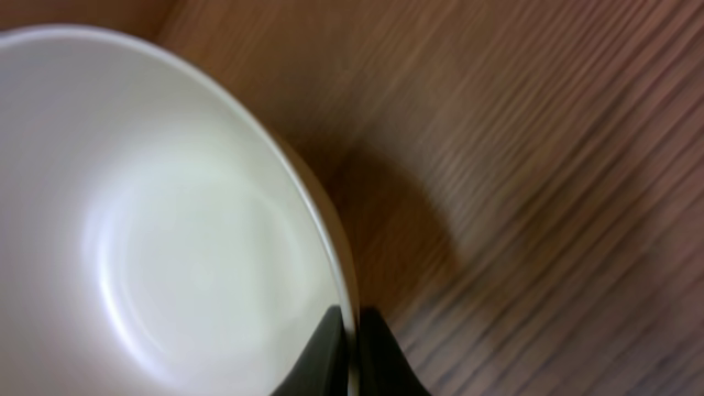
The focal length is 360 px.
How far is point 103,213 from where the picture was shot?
0.531 feet

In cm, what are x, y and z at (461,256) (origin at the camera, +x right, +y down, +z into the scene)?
(5.6, 3.0, 17.7)

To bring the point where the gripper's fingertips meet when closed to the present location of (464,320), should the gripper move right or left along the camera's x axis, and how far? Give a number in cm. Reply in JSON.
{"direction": "right", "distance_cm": 5.7}

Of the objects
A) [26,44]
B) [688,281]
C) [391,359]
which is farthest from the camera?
[688,281]

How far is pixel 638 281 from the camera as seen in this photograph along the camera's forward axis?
0.498 ft

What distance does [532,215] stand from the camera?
0.17 metres

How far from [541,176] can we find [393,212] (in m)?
0.07

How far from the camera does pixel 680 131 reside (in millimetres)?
149

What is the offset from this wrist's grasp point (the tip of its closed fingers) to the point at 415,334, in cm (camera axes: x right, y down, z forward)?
(3.4, 3.6, 8.8)

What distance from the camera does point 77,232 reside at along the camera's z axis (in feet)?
0.53

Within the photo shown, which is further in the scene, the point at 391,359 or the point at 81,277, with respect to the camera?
the point at 81,277

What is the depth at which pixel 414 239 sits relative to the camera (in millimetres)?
185

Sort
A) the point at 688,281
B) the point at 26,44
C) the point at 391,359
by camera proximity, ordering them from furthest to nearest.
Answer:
the point at 688,281 > the point at 26,44 > the point at 391,359

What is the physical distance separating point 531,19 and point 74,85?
197 mm

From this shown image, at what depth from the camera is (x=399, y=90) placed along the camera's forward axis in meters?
0.19

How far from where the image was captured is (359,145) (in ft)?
0.64

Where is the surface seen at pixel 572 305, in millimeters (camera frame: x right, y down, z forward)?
(101, 49, 160)

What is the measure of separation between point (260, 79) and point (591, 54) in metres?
0.17

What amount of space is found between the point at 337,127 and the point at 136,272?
4.90 inches

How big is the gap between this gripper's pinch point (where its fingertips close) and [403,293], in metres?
0.10

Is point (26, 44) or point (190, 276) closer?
point (26, 44)

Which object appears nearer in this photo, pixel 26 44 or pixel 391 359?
pixel 391 359

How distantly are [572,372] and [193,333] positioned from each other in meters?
0.17

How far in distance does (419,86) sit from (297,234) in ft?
0.33

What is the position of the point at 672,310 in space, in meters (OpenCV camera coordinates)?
(0.135, 0.048, 0.148)

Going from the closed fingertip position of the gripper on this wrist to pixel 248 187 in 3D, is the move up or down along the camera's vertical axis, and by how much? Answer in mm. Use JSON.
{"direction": "up", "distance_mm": 39}

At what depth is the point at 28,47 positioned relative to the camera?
108mm
